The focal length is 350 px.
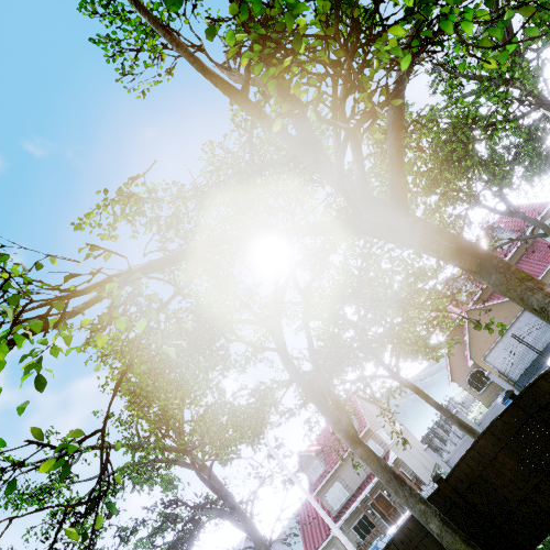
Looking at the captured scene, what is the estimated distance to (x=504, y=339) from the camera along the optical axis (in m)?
27.7

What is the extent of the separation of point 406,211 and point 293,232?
1.95 meters

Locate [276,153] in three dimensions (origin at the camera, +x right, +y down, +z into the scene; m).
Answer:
(0.03, -2.82, 7.96)

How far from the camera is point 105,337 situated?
7.00 ft

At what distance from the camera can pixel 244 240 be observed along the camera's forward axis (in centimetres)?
545

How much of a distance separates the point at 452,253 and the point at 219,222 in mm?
6024

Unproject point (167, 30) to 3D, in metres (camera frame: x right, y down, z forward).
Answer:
(-1.94, -4.44, 6.12)

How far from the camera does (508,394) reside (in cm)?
1030

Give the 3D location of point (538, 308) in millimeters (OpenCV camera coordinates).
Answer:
(3466, 425, 4730)

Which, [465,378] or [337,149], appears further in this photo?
[465,378]

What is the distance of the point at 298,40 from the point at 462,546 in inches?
467

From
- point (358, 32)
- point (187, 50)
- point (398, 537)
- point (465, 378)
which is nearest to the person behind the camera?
point (358, 32)

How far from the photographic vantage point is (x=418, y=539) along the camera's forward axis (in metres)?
10.9

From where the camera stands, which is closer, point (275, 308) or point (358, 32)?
point (358, 32)

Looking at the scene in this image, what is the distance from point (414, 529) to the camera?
36.2 feet

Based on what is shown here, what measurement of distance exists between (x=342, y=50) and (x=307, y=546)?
40.6 meters

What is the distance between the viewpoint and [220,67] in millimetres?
8772

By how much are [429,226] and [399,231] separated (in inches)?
23.9

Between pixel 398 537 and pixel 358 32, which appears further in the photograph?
pixel 398 537

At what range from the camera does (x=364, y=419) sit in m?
31.9

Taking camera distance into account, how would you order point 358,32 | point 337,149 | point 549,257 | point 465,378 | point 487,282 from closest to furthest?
point 358,32 < point 337,149 < point 487,282 < point 549,257 < point 465,378

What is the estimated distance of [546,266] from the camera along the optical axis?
98.5 feet

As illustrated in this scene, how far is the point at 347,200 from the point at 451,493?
10047 mm
